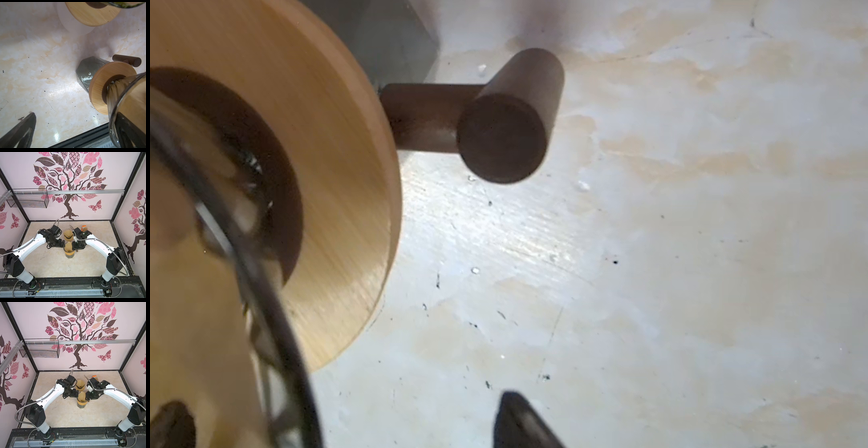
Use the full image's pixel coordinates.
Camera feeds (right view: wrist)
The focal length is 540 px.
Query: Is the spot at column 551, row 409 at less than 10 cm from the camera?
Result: No.
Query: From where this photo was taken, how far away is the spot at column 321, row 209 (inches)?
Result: 4.4 in.
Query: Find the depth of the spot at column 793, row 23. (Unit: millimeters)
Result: 197 mm.
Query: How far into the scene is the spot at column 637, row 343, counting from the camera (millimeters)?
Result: 252 mm.
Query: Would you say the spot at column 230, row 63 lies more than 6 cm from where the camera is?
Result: Yes.
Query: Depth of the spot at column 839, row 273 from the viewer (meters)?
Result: 0.234 m.
